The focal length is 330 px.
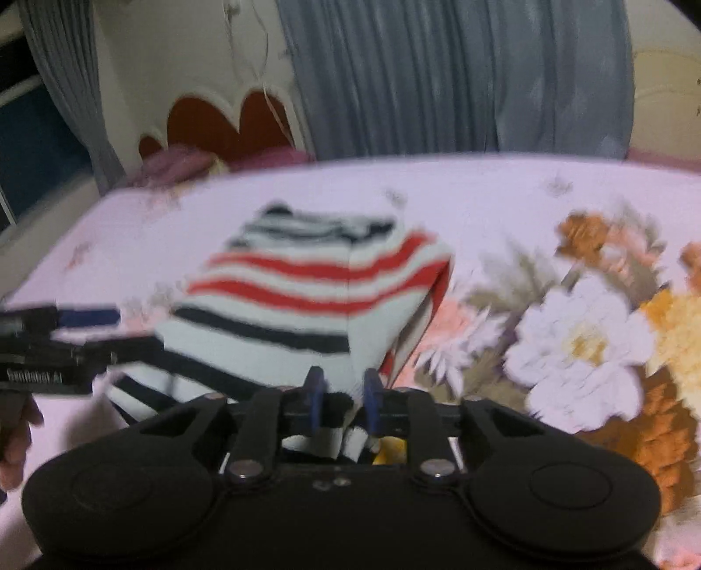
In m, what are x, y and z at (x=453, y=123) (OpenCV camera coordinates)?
(0.480, -0.783, 1.260)

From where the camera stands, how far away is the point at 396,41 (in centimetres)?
107.7

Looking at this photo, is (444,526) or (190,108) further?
(190,108)

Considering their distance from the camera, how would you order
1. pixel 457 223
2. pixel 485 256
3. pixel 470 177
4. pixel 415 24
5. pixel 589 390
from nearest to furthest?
pixel 589 390 → pixel 485 256 → pixel 457 223 → pixel 470 177 → pixel 415 24

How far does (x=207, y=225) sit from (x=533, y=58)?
4.334 ft

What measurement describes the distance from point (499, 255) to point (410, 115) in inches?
50.95

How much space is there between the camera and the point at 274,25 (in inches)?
47.17

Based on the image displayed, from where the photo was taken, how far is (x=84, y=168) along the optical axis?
1599 mm

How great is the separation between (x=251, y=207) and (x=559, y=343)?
456mm

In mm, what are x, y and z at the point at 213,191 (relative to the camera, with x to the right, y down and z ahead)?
(-272, -217, 600)

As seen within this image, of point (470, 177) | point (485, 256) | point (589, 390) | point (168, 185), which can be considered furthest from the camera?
point (168, 185)

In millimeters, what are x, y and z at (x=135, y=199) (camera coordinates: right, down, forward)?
(-573, -266, 718)

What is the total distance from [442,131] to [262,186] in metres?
1.102

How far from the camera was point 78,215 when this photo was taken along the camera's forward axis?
1621mm

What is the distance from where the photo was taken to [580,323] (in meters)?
0.207

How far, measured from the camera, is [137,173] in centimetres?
137.8

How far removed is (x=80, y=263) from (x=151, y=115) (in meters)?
1.867

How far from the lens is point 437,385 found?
0.209 metres

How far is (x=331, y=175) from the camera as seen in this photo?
51.5 centimetres

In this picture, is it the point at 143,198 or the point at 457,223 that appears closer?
the point at 457,223

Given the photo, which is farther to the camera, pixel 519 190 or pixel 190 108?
pixel 190 108

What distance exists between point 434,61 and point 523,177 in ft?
3.647

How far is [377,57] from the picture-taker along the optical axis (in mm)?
1154
